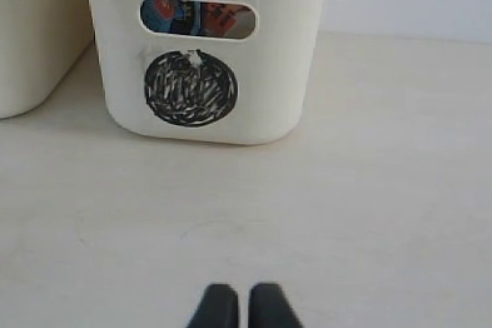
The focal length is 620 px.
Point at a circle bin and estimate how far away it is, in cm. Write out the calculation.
Pixel: (259, 71)
Edges: (93, 16), (319, 16)
Size in pixels = 319 - 93 = 226 px
Actual size: about 15.6 cm
Distance from the camera = focal length * actual size / size in pixels = 620 * 15.6 / 226 = 42.8 cm
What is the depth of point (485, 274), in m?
0.380
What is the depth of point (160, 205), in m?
0.415
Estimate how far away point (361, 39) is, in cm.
65.4
